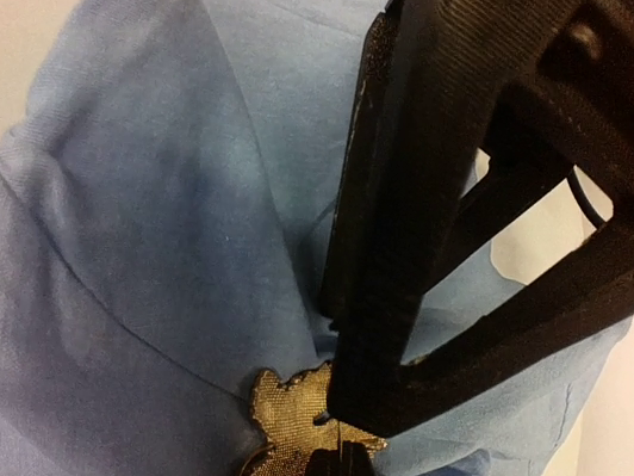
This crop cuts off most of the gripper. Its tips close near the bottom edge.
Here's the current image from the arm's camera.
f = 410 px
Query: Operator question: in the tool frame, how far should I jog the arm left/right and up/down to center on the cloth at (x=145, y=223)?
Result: 3.8 centimeters left; 6.0 centimeters up
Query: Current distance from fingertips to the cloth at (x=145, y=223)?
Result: ~7.2 centimeters
